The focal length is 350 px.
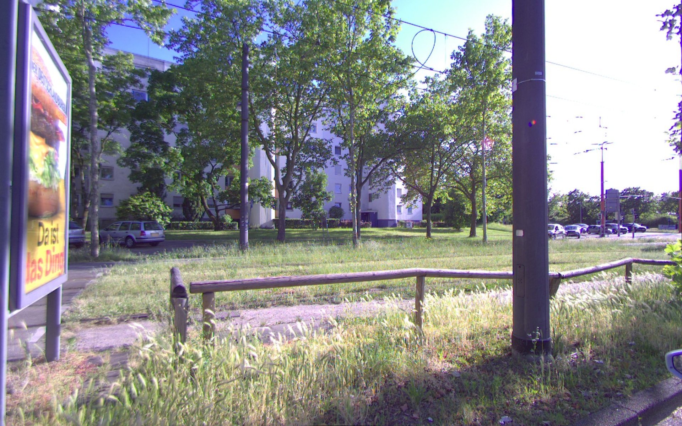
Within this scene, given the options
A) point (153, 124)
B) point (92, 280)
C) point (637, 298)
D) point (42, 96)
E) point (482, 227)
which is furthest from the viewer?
point (153, 124)

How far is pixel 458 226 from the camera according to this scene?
172ft

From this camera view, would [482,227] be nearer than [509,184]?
No

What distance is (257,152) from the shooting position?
4172cm

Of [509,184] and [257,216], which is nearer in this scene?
[509,184]

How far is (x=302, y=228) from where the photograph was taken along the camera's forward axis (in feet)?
118

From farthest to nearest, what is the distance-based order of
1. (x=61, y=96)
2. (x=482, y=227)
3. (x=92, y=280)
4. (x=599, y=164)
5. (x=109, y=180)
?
(x=599, y=164), (x=109, y=180), (x=482, y=227), (x=92, y=280), (x=61, y=96)

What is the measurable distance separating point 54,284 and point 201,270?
9.84 ft

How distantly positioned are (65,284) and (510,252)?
8442 mm

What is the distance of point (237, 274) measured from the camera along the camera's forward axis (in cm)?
807

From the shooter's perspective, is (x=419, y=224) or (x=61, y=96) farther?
(x=419, y=224)

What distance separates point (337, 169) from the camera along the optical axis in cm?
5339

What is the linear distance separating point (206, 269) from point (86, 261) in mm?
4603

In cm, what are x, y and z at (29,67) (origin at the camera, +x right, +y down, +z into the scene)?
(-212, -96, 236)

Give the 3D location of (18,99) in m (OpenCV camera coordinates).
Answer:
(-2.02, -0.69, 2.17)

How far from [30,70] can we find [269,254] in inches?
381

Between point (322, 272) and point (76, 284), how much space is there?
17.4 ft

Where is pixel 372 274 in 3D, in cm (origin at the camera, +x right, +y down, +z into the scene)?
(72, 140, 869)

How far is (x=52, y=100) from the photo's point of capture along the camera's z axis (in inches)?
116

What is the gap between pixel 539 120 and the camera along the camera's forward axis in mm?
3365

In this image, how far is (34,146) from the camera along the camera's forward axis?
253 cm

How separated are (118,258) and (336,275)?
778 cm

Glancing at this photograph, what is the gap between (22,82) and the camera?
224cm
